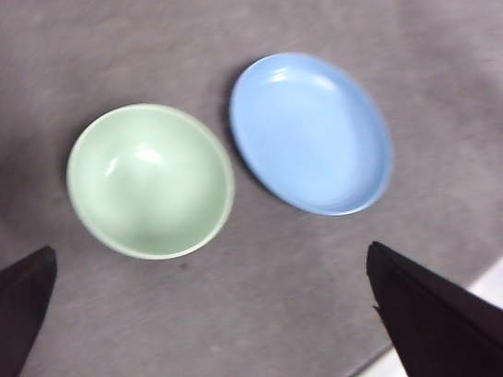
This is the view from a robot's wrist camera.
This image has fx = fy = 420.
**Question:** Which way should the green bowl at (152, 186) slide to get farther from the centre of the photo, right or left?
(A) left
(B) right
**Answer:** A

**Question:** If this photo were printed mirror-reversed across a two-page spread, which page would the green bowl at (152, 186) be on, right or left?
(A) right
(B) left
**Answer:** A

